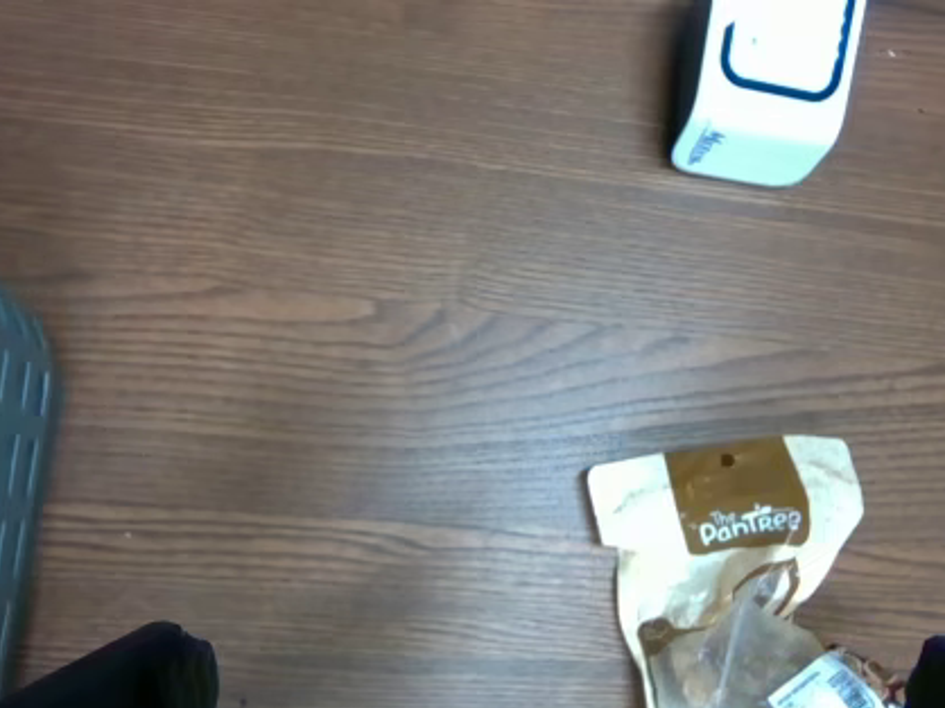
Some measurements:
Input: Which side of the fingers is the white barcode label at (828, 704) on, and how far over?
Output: right: 139 mm
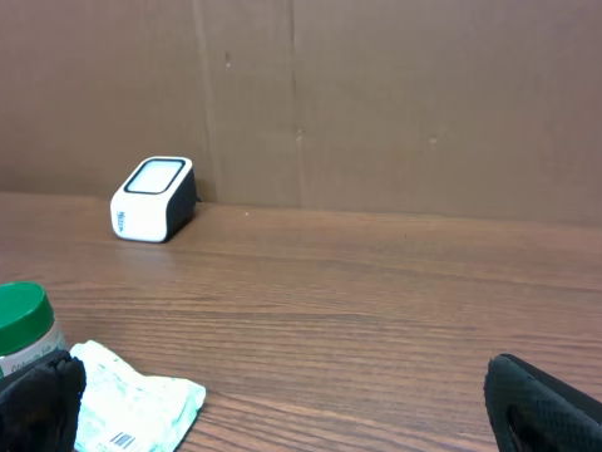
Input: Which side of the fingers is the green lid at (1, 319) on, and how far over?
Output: left: 187 mm
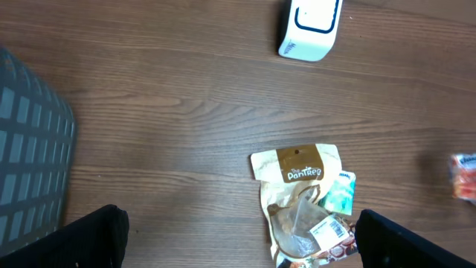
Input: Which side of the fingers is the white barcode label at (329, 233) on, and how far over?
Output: right: 139 mm
